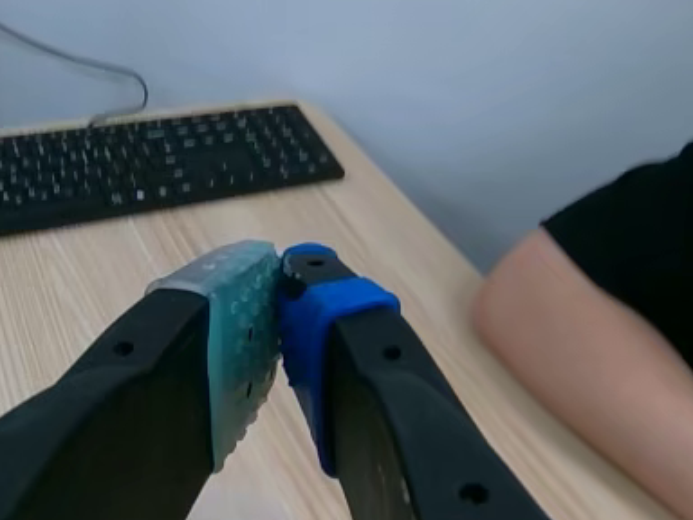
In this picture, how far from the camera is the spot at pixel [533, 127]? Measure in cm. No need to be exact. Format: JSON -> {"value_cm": 73}
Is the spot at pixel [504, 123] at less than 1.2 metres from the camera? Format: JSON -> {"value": true}
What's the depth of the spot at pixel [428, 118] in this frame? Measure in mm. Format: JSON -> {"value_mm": 744}
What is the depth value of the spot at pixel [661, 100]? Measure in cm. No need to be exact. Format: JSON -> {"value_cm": 68}
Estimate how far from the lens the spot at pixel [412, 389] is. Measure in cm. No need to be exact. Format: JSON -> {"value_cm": 8}
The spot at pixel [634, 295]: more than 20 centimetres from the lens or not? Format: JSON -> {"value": true}
